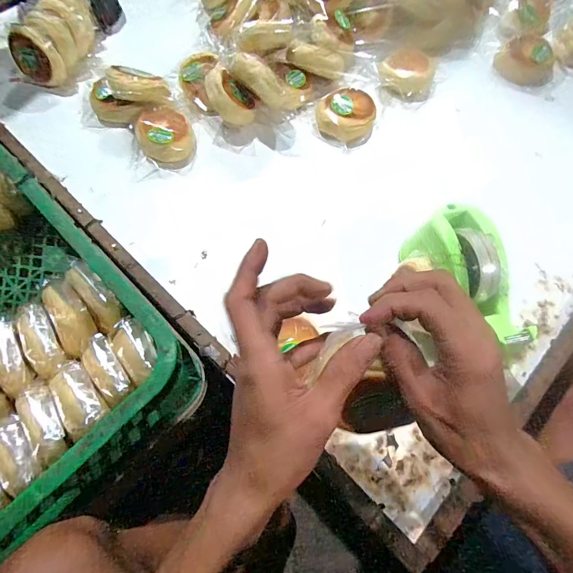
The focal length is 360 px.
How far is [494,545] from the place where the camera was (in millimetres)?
351

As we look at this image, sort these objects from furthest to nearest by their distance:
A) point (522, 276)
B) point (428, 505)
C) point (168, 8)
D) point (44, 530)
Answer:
point (168, 8)
point (522, 276)
point (428, 505)
point (44, 530)

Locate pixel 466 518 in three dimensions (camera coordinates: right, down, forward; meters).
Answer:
(0.186, 0.240, 0.368)

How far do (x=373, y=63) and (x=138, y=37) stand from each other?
474 millimetres

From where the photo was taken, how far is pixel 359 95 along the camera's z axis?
0.587 meters

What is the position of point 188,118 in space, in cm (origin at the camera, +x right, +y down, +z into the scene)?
(-16.5, -28.3, 60.1)

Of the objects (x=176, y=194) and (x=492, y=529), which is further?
(x=176, y=194)

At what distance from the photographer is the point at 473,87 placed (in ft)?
2.081

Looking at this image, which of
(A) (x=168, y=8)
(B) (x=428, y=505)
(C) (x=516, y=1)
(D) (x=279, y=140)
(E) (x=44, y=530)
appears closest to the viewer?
(E) (x=44, y=530)

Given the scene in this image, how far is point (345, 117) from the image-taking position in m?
0.575

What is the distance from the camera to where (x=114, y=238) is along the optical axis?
51.1 cm

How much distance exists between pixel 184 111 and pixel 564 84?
0.673 meters

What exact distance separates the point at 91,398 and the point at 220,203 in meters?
0.325

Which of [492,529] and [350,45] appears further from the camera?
[350,45]

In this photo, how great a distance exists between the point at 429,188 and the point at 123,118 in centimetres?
51.4

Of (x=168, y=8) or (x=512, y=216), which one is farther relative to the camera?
(x=168, y=8)

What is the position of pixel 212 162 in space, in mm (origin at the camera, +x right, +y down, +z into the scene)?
(-120, -202, 579)

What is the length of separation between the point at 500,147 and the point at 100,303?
658 millimetres

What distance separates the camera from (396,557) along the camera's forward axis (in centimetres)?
36.3

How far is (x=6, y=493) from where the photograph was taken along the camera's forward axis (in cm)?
33.5

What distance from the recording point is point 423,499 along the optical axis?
1.297ft

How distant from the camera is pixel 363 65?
631mm

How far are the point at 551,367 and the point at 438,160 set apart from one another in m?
0.362
